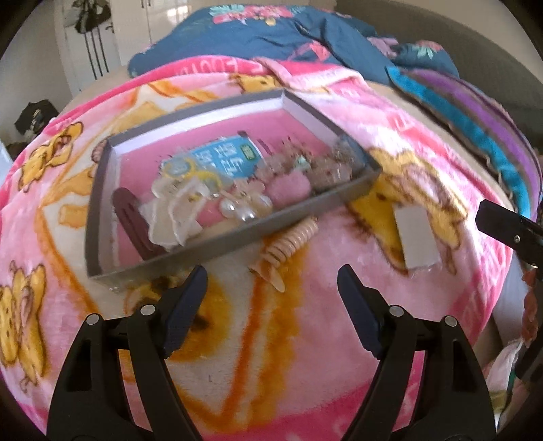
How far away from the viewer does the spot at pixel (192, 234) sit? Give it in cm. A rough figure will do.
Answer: It's 18 cm away.
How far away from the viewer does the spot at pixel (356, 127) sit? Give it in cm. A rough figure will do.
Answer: It's 30 cm away.
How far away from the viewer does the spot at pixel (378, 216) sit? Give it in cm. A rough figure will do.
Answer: It's 21 cm away.
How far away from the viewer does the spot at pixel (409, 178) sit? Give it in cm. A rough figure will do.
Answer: It's 24 cm away.
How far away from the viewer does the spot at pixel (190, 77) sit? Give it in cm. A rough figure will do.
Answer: It's 38 cm away.
